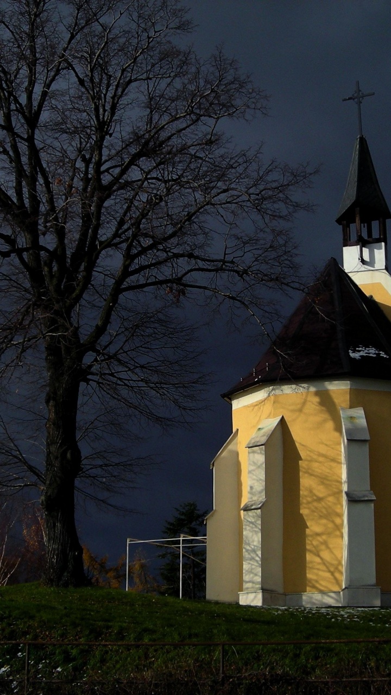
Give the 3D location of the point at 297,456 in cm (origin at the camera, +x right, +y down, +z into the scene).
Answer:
(256, 273, 1995)

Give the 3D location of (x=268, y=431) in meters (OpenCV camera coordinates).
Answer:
(1.83, 2.11, 19.92)

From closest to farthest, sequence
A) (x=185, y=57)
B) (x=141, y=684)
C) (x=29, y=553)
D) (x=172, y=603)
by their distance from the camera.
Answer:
(x=141, y=684) < (x=172, y=603) < (x=185, y=57) < (x=29, y=553)

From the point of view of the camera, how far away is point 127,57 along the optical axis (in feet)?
58.1

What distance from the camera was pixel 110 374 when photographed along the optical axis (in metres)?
16.5

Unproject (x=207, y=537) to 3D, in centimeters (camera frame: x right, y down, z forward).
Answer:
(33, 513, 2156)

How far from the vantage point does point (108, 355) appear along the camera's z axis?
53.2 feet

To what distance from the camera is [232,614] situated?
14.3 metres

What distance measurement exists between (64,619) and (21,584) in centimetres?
356

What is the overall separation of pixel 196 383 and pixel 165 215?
145 inches

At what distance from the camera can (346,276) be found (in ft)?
78.8

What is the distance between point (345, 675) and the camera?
33.0 ft

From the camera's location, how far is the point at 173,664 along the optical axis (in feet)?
34.7

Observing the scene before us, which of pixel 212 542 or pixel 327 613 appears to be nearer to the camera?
pixel 327 613

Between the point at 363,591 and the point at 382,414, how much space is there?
14.6ft

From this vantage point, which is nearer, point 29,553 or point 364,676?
point 364,676

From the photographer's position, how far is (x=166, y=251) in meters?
17.4

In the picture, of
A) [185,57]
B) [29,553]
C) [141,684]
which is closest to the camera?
[141,684]

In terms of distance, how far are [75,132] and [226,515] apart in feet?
35.4

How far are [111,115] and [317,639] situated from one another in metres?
11.5

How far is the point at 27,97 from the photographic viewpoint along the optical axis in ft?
58.0

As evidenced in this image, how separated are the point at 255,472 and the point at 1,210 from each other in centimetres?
875

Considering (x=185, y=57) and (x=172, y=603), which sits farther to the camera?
(x=185, y=57)
